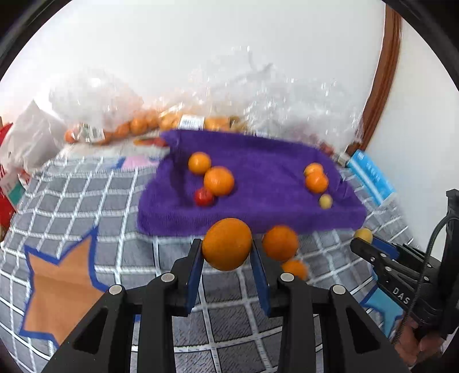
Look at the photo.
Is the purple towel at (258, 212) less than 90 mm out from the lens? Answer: No.
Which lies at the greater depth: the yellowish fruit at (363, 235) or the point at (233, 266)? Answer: yellowish fruit at (363, 235)
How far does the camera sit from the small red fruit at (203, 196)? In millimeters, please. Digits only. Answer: 215
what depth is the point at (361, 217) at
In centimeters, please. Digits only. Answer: 24.6
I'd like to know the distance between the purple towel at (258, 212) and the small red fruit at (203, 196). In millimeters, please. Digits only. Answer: 69
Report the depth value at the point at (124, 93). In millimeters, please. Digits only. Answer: 244
